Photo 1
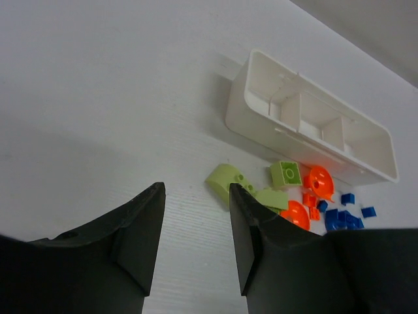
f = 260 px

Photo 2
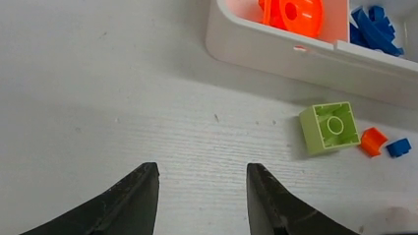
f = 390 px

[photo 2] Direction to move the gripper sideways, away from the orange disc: left.
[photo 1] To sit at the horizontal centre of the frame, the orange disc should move left.
